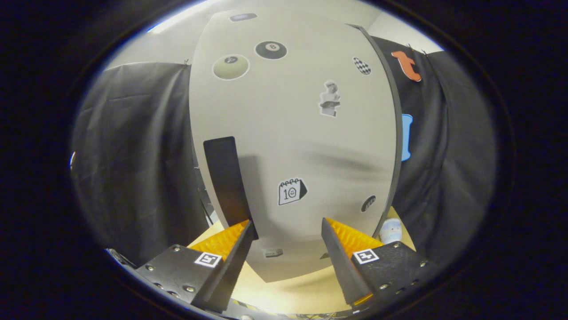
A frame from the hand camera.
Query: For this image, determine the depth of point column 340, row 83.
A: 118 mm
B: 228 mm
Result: A
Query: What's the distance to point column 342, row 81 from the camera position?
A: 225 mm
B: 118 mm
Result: B
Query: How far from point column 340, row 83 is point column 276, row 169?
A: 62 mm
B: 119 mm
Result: B
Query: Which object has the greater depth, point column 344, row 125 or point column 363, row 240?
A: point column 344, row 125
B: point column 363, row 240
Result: A
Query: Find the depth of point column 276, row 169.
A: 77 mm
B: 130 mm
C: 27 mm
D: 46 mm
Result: B
